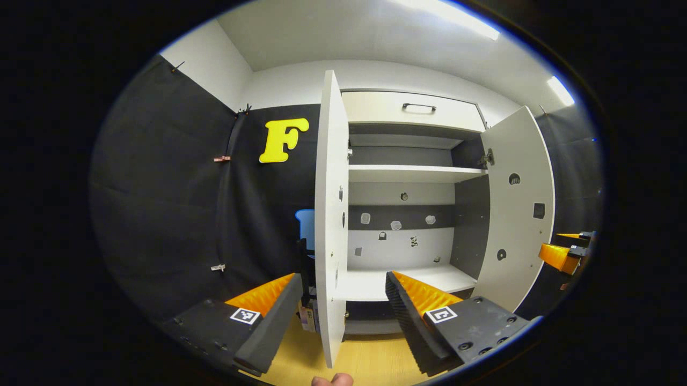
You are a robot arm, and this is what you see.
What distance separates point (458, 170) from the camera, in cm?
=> It's 45.3 cm away.
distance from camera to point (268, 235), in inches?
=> Around 33.5 in.
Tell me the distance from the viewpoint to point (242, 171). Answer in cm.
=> It's 86.1 cm away.
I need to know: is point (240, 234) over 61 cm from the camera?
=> yep
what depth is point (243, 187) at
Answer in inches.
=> Close to 33.6 in.
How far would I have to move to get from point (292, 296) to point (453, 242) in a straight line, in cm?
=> My estimate is 82.7 cm.
